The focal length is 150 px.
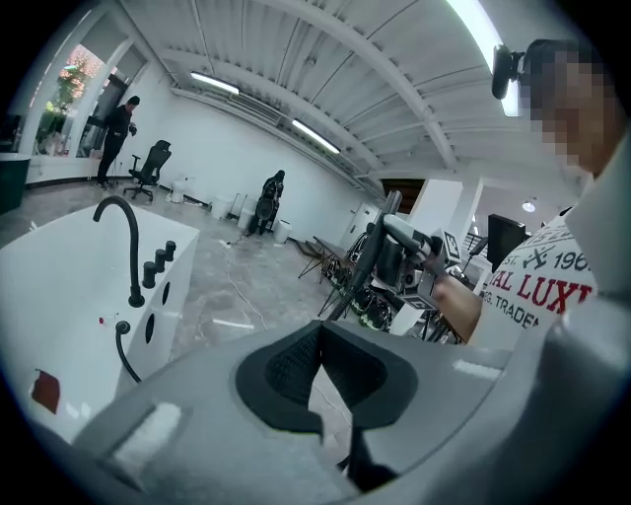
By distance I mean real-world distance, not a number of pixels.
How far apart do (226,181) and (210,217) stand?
1.075 meters

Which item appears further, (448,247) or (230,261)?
(230,261)

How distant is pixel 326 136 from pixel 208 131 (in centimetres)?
295.0

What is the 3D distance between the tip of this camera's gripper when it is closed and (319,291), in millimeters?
2353

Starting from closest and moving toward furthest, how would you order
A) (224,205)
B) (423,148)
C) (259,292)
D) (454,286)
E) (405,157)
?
(454,286)
(259,292)
(423,148)
(405,157)
(224,205)

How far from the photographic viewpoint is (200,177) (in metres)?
2.956

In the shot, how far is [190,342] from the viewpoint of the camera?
2.219 feet

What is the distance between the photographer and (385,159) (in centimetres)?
279.0

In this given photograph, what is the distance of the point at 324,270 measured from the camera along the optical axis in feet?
10.211

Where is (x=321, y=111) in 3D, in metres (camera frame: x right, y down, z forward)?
(0.086, -2.533, 2.195)

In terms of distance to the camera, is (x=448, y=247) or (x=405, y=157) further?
(x=405, y=157)

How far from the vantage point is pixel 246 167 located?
333.8 cm

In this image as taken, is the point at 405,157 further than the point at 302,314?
Yes

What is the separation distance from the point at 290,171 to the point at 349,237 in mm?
3008

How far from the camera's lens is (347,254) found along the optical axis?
6.284 ft

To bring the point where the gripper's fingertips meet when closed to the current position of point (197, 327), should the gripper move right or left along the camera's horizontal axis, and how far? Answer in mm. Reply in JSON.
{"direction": "left", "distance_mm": 845}

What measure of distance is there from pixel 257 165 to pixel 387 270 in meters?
4.194

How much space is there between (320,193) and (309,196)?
39.3 cm

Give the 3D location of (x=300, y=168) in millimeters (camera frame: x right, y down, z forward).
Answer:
(-476, -2230, 3852)

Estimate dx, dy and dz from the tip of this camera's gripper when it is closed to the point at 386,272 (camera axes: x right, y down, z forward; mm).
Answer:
(122, -7, 150)

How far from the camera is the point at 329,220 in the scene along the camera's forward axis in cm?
483.4

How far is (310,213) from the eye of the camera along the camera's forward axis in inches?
176.13

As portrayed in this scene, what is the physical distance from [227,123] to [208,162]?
1086 millimetres

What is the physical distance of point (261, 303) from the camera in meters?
1.430

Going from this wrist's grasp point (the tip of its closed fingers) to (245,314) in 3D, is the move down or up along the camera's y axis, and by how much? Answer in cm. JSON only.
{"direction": "down", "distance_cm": 54.0}

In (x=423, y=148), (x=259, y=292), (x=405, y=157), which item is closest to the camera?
(x=259, y=292)

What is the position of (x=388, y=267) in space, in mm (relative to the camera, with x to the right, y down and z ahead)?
(133, 37, 259)
